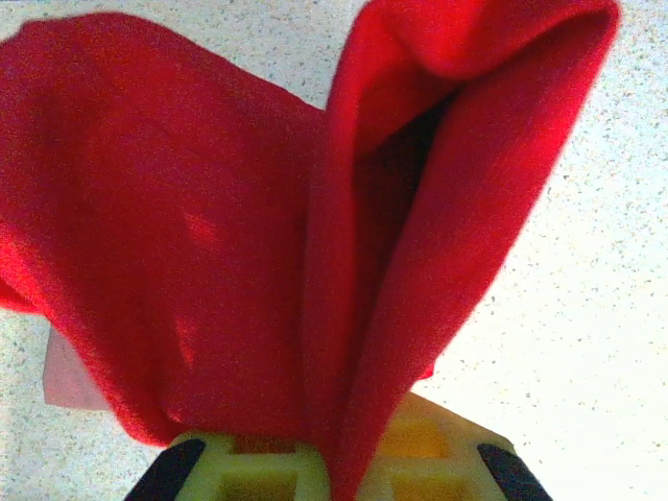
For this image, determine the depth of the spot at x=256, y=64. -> 344 mm
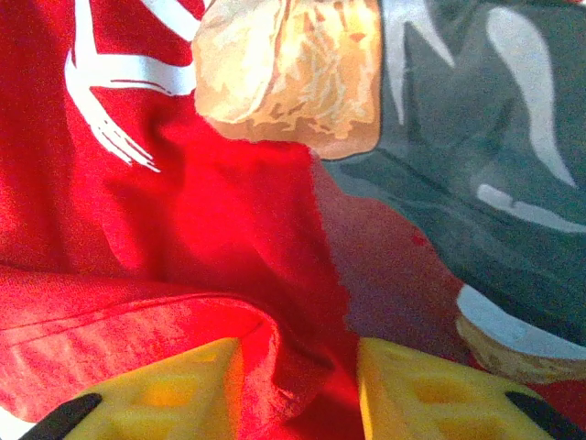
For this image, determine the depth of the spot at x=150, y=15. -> 109 mm
